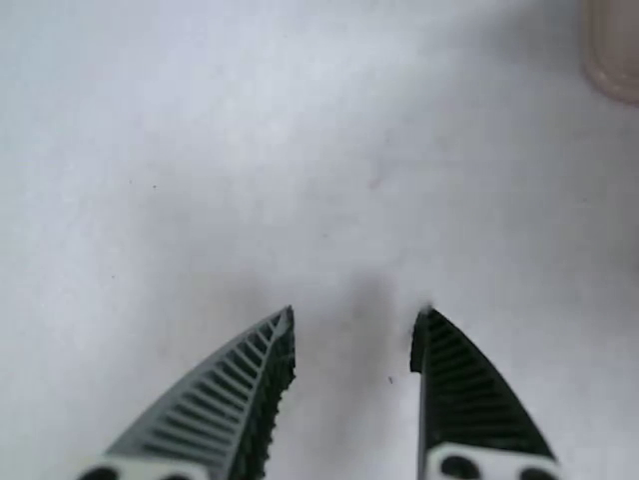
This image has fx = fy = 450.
Question: How far does the camera sit from point 330,286? Roughly is fine.
Answer: Roughly 15cm.

Question: Can you measure point 39,391 to point 458,374? Roughly is fine.
Answer: Roughly 16cm.

Question: Of point 39,391 and point 608,24, which sits deeper in the scene?
Answer: Point 39,391.

